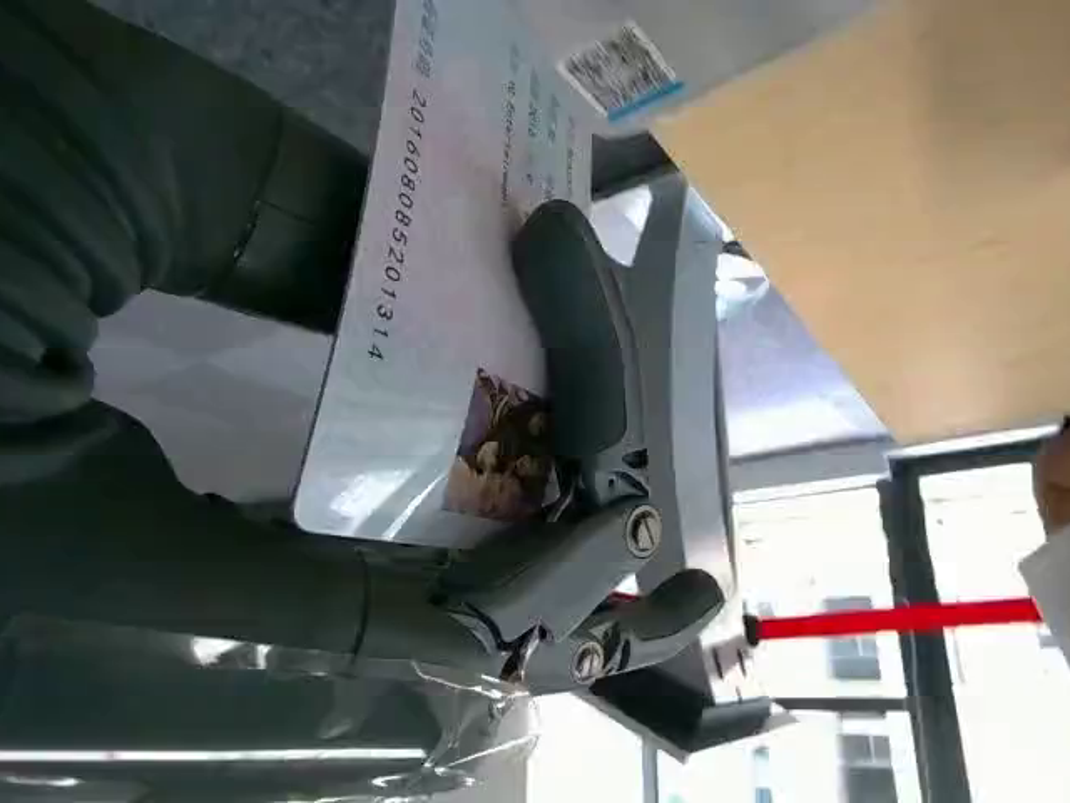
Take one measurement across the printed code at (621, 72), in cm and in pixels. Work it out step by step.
Actual size ~ 2.0 cm
Opposite edges: (585, 94), (658, 52)
Apparent size = sqrt((658 - 585)**2 + (94 - 52)**2) = 84 px
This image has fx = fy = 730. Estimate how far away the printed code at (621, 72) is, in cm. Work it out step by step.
Distance = focal length * actual size / apparent size = 730 * 2.0 / 84 = 17.4 cm
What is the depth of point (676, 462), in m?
1.239
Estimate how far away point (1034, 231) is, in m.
0.297
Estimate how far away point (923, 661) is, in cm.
292.4
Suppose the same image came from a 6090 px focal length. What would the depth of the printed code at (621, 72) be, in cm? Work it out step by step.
Distance = focal length * actual size / apparent size = 6090 * 2.0 / 84 = 145.0 cm
